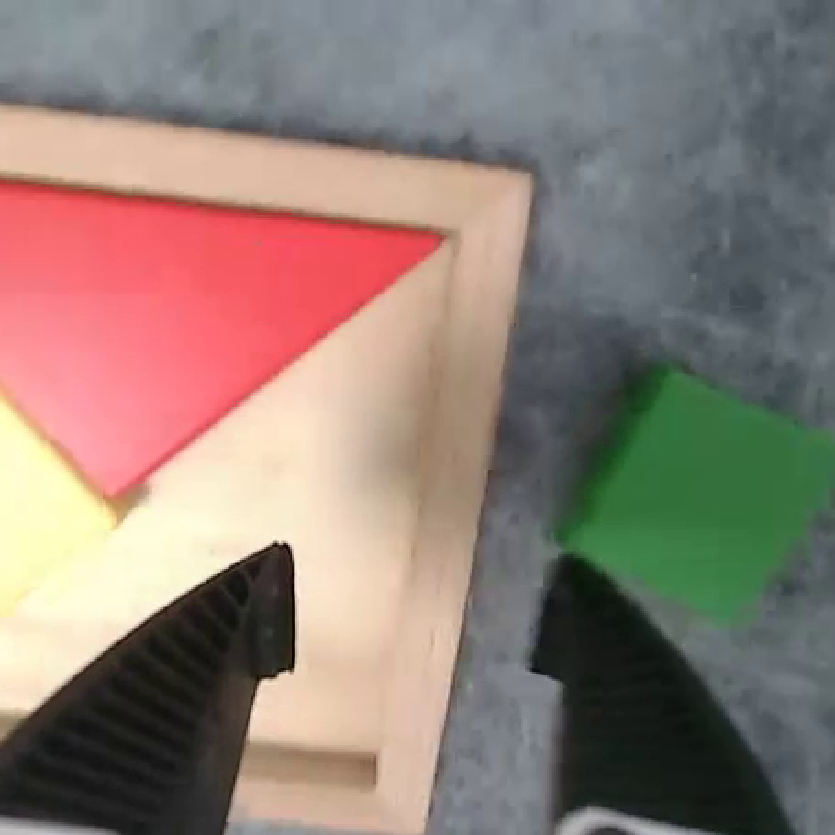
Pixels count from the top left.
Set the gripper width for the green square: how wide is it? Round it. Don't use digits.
four centimetres

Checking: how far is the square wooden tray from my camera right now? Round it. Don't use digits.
seventeen centimetres

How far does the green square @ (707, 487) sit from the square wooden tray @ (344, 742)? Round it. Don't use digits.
eight centimetres

